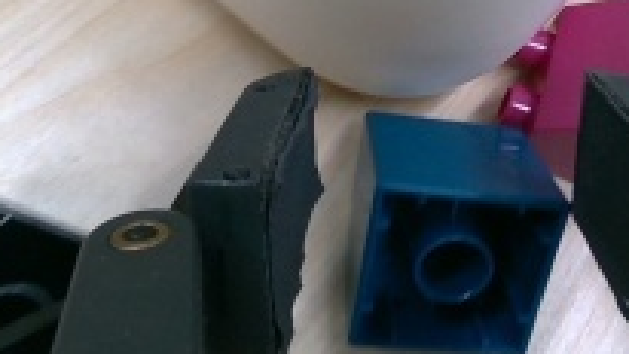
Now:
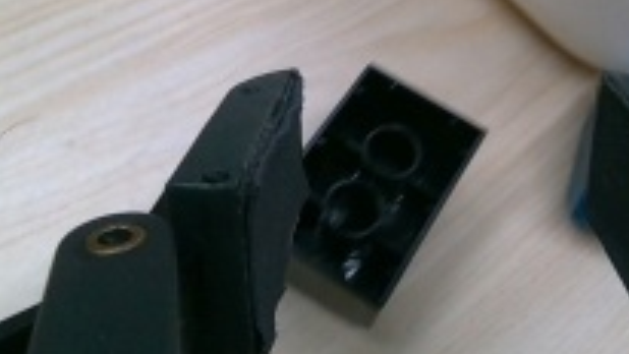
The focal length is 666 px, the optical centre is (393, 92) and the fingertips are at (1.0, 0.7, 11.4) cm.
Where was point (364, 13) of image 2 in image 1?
[27, 60]
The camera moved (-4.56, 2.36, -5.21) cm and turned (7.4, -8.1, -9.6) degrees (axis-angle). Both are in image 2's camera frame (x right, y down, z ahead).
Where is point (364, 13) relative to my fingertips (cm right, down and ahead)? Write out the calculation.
In image 1: (27, 60)
Lens distortion: small
With the camera's turn undone = (27, 60) rotated by (-7.4, 8.1, 9.6) degrees = (145, 96)
Shift in x = 145 - 364 = -219 px
Pixels from centre = 145 - 393 = -248 px
Depth = (focal length * move right - pixels from centre * move ahead) / shift = (666 * (-4.56) - (-248) * (-5.21)) / (-219) = (-3036.96 - 1292.08) / (-219) = -4329.04 / (-219) = 19.8 cm
Right of the camera = (x - centre x) * depth / focal length = (364 - 393) * 19.8 / 666 = -0.9 cm
Down from the camera = (y - centre y) * depth / focal length = (13 - 92) * 19.8 / 666 = -2.3 cm
Offset = (right, down, depth) - fingertips = (-0.9, -2.3, 19.8) - (1.0, 0.7, 11.4) = (-1.9, -3.0, 8.4) cm
Between the fingers? no
